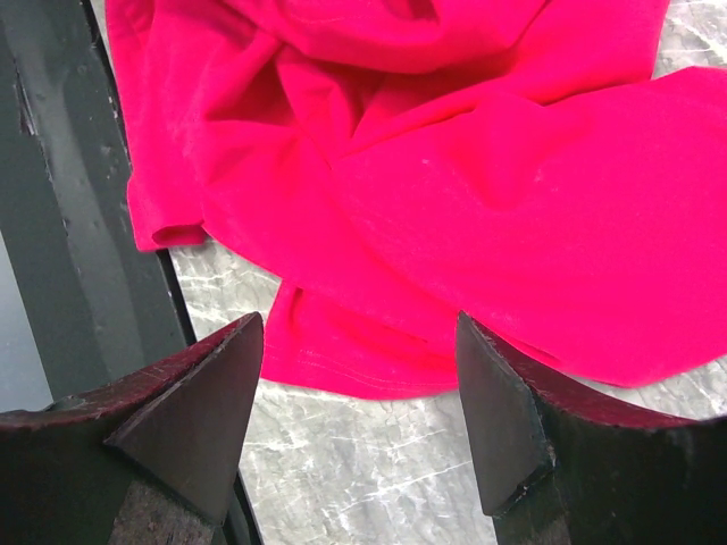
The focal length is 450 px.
[INFO] the spot at pixel x=459, y=27 or the spot at pixel x=300, y=182 farther away: spot at pixel x=300, y=182
[INFO] less depth (the spot at pixel x=206, y=445 vs the spot at pixel x=624, y=227): spot at pixel x=206, y=445
[INFO] depth of the spot at pixel x=525, y=168 (centimeters): 22
[INFO] camera-to-spot at pixel x=412, y=48 distance (centimeters): 21
